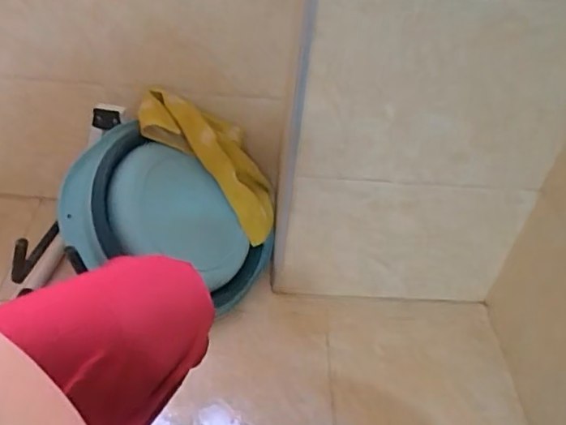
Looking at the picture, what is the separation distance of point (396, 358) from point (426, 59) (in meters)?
0.512

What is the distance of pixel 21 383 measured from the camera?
0.959 feet

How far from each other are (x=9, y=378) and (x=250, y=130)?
0.802m

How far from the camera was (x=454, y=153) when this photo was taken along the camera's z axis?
33.07 inches

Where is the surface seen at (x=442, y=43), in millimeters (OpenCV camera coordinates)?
(214, -227, 732)

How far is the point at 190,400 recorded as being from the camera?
2.942 ft

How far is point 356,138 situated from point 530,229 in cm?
34.5

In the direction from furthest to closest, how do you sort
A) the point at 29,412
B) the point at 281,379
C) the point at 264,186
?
the point at 264,186
the point at 281,379
the point at 29,412

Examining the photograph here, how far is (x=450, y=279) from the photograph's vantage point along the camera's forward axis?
3.306ft

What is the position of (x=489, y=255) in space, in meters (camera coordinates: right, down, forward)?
(0.367, 0.076, 0.970)

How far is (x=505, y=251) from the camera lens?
961 millimetres

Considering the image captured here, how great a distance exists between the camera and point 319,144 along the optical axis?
2.778 ft

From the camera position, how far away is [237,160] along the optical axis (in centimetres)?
100.6

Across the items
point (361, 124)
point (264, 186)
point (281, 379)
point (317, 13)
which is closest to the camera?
point (317, 13)

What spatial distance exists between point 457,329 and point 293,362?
0.309 meters

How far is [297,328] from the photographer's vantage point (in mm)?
985

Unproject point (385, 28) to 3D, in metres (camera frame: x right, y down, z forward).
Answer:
(0.133, -0.238, 0.708)

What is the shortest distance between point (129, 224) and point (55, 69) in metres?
0.318

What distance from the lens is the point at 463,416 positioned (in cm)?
87.2

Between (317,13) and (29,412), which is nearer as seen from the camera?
(29,412)

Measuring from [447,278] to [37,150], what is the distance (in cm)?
83.2

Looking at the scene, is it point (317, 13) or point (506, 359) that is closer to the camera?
point (317, 13)

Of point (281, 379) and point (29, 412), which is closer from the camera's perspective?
point (29, 412)
